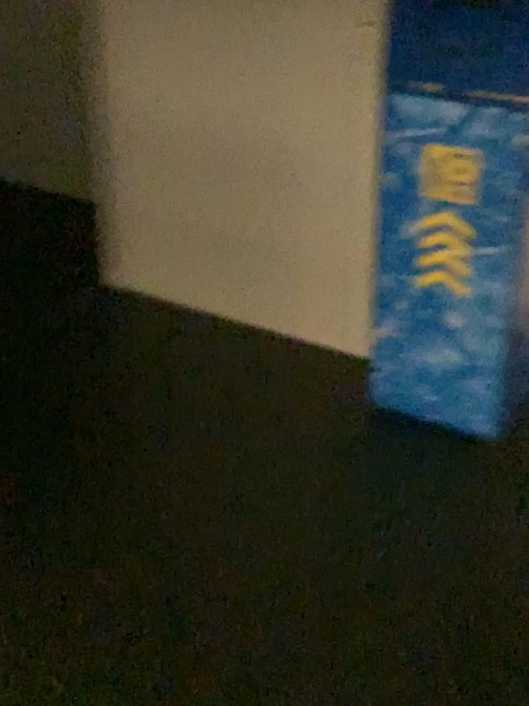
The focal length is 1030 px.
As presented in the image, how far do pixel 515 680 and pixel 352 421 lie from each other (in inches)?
36.0

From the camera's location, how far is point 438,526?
229 centimetres

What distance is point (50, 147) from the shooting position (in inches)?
161

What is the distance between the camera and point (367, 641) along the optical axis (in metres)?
1.98

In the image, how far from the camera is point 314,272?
2943 mm

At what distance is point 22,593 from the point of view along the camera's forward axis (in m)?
2.10

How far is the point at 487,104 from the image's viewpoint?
2223 millimetres

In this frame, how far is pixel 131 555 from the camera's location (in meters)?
2.20

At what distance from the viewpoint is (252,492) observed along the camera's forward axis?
2.39 metres

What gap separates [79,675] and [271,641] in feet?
1.14

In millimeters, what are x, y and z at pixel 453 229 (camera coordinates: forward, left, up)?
(2383, -442, 288)

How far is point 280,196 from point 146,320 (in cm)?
59

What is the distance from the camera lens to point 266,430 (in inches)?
103

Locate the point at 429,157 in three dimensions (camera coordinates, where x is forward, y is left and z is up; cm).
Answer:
(234, -38, 45)

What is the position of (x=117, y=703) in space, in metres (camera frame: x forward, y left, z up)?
(1.85, 0.25, -0.60)
